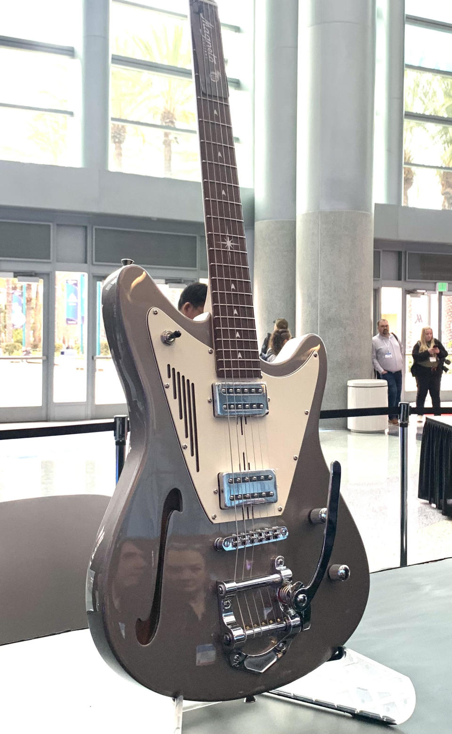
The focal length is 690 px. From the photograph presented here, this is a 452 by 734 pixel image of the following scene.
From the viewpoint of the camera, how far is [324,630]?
157cm

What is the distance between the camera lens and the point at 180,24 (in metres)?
11.9

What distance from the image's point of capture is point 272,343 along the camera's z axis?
295 inches

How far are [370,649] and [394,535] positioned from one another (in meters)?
2.79

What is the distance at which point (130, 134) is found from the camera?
11484mm

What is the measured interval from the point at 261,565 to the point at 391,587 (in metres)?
1.01

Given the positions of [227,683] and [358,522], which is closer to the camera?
[227,683]

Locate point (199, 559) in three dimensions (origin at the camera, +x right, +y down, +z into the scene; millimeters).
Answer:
(-54, 394, 1421)

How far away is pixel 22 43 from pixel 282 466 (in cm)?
1096

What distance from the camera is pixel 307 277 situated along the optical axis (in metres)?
10.6

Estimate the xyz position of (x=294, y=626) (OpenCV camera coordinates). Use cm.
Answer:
(15, 55, 148)

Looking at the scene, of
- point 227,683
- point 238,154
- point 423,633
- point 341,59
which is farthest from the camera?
point 238,154

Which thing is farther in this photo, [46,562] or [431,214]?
[431,214]

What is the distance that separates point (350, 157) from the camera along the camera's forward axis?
1024cm

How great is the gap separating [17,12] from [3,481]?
7.78 m

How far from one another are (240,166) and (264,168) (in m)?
0.64

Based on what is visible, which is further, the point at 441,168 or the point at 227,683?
the point at 441,168

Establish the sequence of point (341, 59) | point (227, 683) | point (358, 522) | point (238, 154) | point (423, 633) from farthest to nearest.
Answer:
1. point (238, 154)
2. point (341, 59)
3. point (358, 522)
4. point (423, 633)
5. point (227, 683)

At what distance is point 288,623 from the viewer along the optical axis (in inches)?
58.1

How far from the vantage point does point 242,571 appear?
149cm

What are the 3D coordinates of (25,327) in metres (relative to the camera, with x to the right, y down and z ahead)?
(-3.05, -0.60, 10.56)

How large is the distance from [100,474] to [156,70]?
25.6 feet

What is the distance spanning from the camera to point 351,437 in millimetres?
9406
